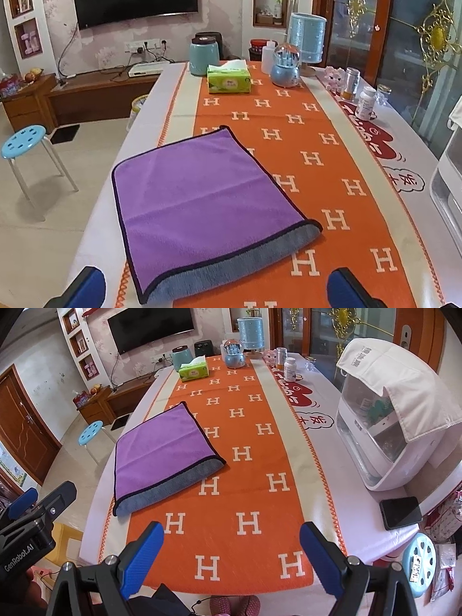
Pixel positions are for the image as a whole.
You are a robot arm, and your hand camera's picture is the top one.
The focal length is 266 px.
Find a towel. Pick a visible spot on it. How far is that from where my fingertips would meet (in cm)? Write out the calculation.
Where the fingertips would meet: pixel (212, 263), depth ≈ 13.1 cm
Towel: pixel (202, 213), depth ≈ 44.9 cm
Forward = object depth - fingertip depth = 44.9 - 13.1 = 31.8 cm
Right of the fingertips ≈ -1.8 cm
Down from the fingertips ≈ -0.3 cm
Total distance = √(forward² + right² + down²) = √(31.8² + (-1.8)² + (-0.3)²) = 31.9 cm
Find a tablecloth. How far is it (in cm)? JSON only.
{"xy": [146, 144], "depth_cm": 60.6}
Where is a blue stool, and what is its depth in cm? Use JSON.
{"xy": [25, 144], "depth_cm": 117.5}
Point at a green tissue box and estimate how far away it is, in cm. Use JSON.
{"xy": [229, 78], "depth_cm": 76.1}
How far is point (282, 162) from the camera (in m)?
0.549
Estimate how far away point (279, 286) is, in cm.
35.3
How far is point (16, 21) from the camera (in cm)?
161.6
